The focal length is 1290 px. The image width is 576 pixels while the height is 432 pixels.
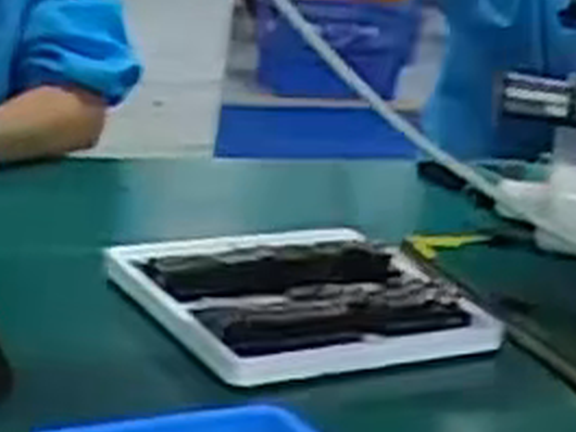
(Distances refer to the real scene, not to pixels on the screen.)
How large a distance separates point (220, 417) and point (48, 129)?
69.3cm

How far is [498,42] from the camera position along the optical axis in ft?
4.43

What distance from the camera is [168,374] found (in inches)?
32.38

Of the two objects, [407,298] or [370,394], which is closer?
[370,394]

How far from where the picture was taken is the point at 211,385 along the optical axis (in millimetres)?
819

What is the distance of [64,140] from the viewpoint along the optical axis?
132.6cm

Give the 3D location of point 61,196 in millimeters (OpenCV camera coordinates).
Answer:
(-196, -17, 1118)

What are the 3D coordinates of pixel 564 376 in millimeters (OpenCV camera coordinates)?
(190, 111, 906)

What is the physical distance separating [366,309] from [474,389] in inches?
3.72

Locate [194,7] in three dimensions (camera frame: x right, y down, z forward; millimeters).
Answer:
(-170, -379, 2339)

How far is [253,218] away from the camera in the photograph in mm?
1290

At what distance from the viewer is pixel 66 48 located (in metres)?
1.32

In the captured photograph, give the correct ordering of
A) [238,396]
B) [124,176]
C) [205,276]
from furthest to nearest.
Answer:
[124,176]
[205,276]
[238,396]

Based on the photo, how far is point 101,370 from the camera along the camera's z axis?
81.7cm

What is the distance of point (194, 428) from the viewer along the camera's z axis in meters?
0.66

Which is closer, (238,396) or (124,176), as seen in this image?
(238,396)

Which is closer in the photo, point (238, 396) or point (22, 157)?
point (238, 396)

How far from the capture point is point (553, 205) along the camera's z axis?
3.351 feet

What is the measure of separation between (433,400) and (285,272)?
15.9 cm

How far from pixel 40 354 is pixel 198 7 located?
1.61 metres

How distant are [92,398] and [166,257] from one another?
7.68 inches

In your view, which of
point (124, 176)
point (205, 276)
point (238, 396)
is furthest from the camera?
point (124, 176)

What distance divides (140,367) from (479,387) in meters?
0.23
